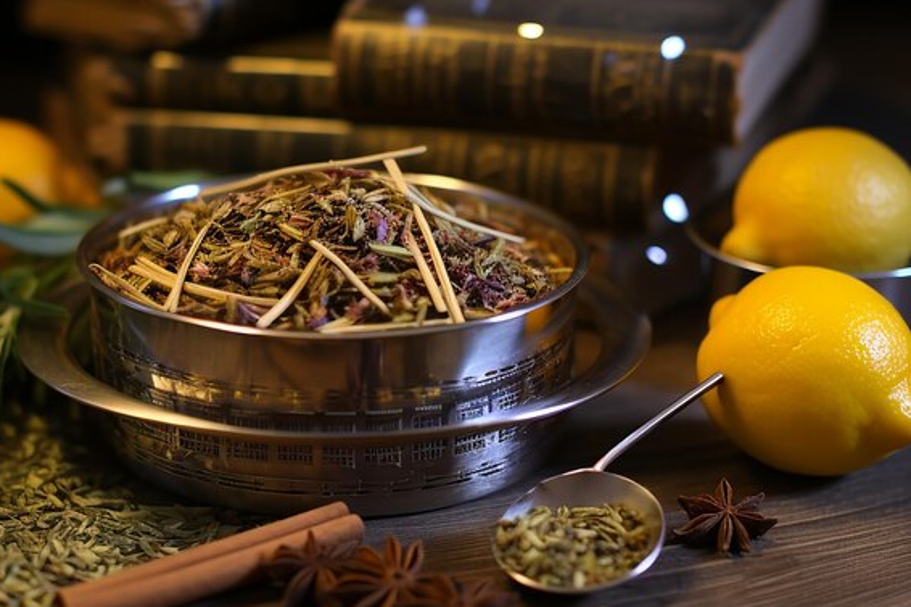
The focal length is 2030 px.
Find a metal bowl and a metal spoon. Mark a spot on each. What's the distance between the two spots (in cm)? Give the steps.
Metal bowl: at (343, 387), depth ≈ 53.2 cm
Metal spoon: at (602, 495), depth ≈ 54.9 cm
Offset in the image plane ≈ 7.6 cm
Depth offset = 54.9 − 53.2 = 1.7 cm
Total distance = √(offset in the image plane² + depth offset²) = √(7.6² + 1.7²) = 7.8 cm
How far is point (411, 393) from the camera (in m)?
0.536
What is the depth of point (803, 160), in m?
0.616
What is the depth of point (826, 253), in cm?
61.2
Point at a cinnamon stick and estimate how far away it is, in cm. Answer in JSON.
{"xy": [198, 570], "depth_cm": 51.7}
